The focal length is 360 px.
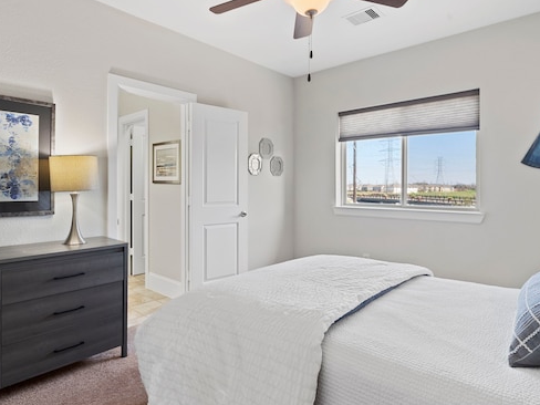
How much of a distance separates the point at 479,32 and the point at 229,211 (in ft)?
9.80

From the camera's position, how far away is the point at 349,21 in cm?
329

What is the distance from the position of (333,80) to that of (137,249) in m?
3.48

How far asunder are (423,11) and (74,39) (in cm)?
286

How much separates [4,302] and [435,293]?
2.41m

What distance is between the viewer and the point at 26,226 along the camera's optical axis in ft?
8.09

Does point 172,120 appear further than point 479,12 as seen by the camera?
Yes

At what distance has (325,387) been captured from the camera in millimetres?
1338

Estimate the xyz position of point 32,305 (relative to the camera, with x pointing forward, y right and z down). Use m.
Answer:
(2.09, -1.44, 0.63)

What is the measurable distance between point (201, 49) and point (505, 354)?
355 cm

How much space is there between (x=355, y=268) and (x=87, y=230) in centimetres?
208

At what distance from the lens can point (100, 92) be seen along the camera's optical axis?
9.45ft

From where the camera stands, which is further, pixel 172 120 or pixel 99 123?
pixel 172 120

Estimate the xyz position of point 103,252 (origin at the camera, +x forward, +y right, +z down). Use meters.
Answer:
(2.44, -1.16, 0.35)

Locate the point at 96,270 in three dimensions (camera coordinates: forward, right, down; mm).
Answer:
(2405, -1193, 468)

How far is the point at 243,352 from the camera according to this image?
1489 mm

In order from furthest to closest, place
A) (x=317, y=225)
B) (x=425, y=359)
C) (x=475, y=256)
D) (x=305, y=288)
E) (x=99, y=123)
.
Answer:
1. (x=317, y=225)
2. (x=475, y=256)
3. (x=99, y=123)
4. (x=305, y=288)
5. (x=425, y=359)

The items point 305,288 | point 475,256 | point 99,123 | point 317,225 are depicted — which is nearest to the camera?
point 305,288

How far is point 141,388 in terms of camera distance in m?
2.17

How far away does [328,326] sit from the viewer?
56.6 inches

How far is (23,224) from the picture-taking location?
96.7 inches

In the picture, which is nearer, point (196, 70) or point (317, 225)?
point (196, 70)

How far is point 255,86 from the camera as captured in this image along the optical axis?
14.4ft
